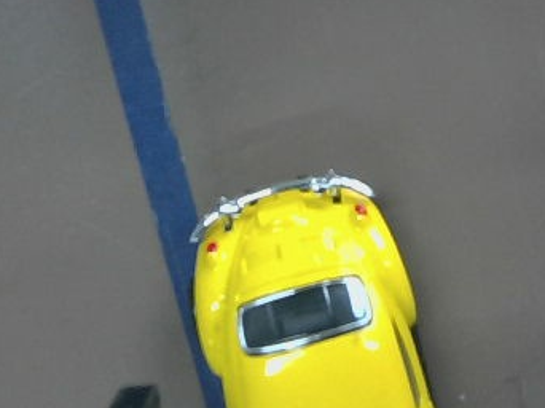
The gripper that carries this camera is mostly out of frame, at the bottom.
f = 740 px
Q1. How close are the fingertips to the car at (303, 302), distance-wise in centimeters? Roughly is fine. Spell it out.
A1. three centimetres

